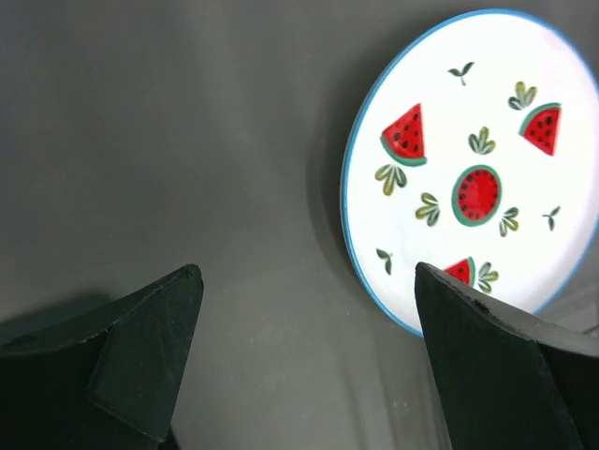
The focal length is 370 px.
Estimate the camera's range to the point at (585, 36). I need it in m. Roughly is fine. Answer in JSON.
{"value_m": 0.25}
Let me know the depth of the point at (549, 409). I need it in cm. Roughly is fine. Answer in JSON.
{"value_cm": 6}
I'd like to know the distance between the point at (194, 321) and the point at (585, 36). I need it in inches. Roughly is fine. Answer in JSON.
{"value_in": 12}
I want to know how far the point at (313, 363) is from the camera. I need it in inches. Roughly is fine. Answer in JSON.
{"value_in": 9}
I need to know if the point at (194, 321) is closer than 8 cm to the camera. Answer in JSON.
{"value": false}
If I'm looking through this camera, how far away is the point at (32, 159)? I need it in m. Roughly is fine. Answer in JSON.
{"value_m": 0.16}
